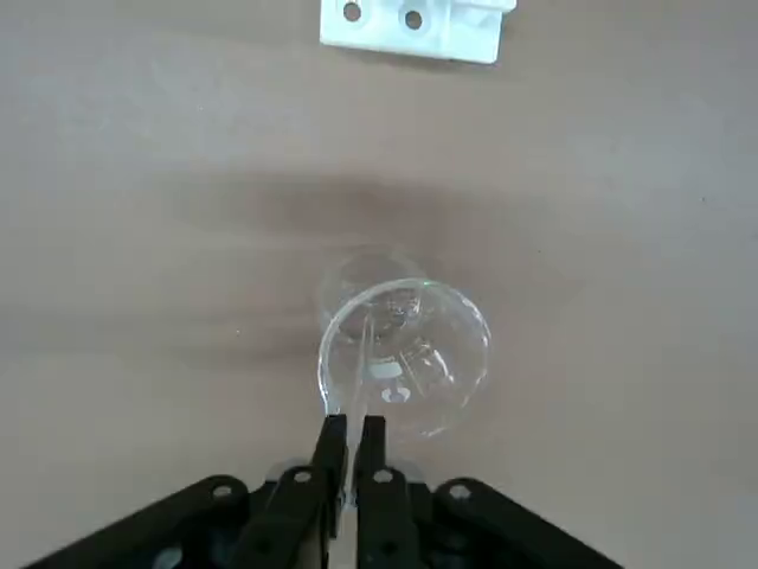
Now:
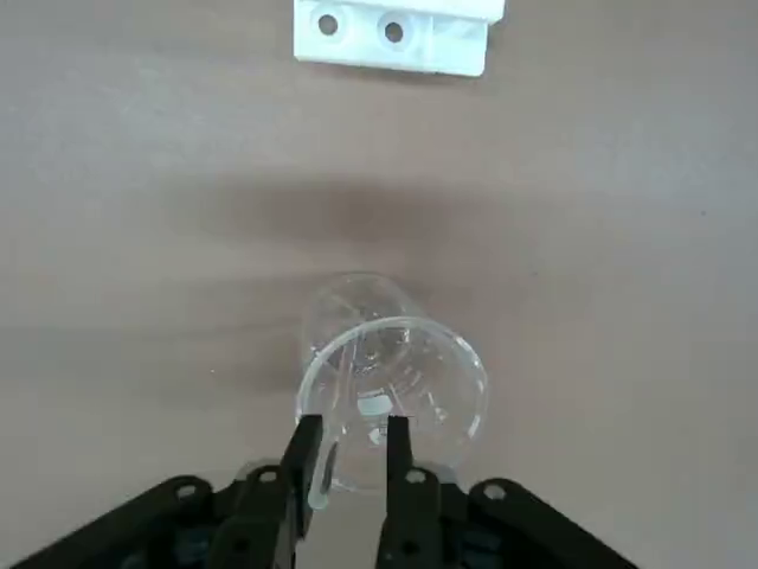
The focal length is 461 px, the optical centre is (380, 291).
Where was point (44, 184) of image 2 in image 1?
[86, 156]
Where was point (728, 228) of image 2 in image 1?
[728, 215]
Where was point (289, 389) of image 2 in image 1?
[305, 356]
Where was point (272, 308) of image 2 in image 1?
[292, 279]
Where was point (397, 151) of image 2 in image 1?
[413, 132]
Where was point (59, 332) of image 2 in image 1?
[95, 295]
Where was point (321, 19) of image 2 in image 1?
[346, 6]
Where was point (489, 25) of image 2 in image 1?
[504, 14]
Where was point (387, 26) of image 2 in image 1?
[407, 14]
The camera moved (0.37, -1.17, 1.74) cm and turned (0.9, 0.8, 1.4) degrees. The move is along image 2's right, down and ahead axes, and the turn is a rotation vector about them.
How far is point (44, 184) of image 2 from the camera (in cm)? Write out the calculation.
Match in image 1: (86, 156)
Lens distortion: small
Without the rotation = (86, 156) rotated by (-0.9, -0.8, -1.4) degrees = (75, 170)
Parallax in x = 75 − 44 = 31 px
Pixels from centre = 75 − 380 = -305 px
Depth = (focal length × move right − pixels from centre × move ahead) ÷ parallax = (461 × 0.37 − (-305) × 1.74) ÷ 31 = (170.57 − (-530.7)) ÷ 31 = 701.27 ÷ 31 = 22.6 cm
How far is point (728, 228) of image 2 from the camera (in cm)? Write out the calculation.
Match in image 1: (728, 215)
Lens distortion: small
Without the rotation = (728, 215) rotated by (-0.9, -0.8, -1.4) degrees = (715, 215)
Parallax in x = 715 − 728 = -13 px
Pixels from centre = 715 − 380 = 335 px
Depth = (focal length × move right − pixels from centre × move ahead) ÷ parallax = (461 × 0.37 − 335 × 1.74) ÷ (-13) = (170.57 − 582.9) ÷ (-13) = -412.33 ÷ (-13) = 31.7 cm
